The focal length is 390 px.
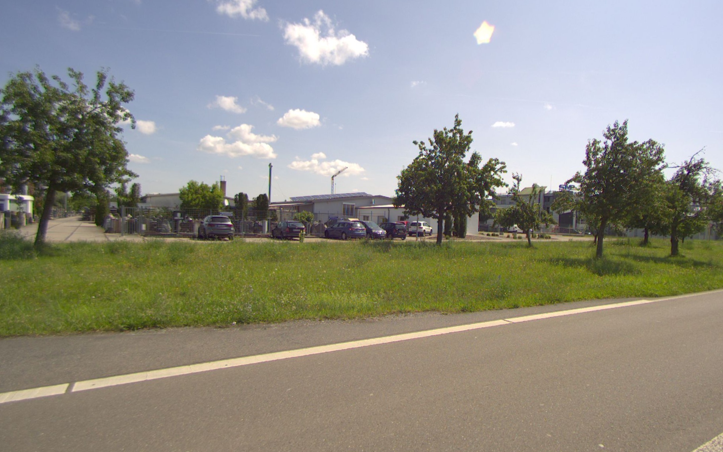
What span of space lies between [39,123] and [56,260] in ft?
12.8

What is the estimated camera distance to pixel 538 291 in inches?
349

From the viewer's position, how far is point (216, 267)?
963cm

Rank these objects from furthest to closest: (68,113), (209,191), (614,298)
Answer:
(209,191) > (68,113) > (614,298)

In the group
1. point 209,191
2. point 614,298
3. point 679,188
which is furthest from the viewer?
point 209,191

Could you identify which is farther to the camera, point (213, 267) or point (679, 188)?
point (679, 188)

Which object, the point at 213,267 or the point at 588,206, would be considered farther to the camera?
the point at 588,206

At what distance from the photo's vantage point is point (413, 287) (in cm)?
985

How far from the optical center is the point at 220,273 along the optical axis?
383 inches

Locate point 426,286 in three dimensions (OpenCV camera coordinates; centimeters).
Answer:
(166, 149, 997)

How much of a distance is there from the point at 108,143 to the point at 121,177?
6.02 ft

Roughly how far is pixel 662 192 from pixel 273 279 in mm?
20759

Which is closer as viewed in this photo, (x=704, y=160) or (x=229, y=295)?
(x=229, y=295)

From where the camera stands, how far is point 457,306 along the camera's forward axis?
303 inches

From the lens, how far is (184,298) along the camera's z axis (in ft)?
25.3

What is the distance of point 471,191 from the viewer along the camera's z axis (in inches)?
807

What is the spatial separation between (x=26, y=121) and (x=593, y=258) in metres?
18.5

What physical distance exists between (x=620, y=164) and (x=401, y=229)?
21018mm

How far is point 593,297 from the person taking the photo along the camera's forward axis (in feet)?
29.2

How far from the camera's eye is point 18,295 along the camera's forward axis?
689 cm

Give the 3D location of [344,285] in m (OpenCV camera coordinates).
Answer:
(-0.39, 1.35, 9.32)

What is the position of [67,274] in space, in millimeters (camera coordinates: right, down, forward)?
(-6544, 1040, 8935)

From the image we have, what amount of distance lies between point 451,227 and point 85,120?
37.4 metres
